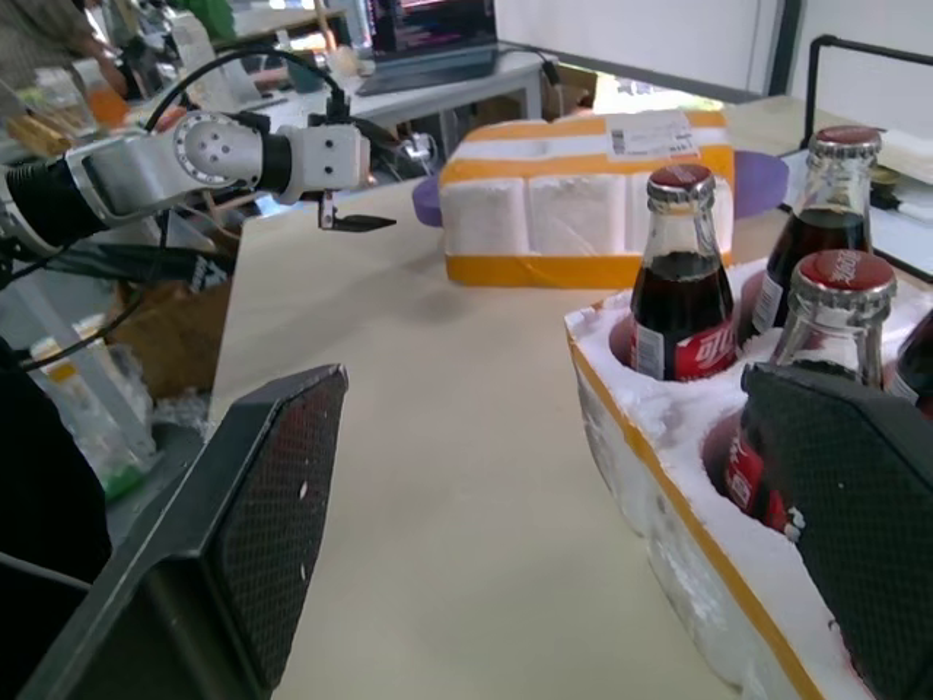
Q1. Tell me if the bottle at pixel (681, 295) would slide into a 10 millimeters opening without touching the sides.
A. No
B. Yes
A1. A. No

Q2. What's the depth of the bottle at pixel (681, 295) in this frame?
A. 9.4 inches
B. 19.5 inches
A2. A. 9.4 inches

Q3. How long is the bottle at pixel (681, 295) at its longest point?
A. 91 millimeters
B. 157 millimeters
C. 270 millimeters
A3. A. 91 millimeters

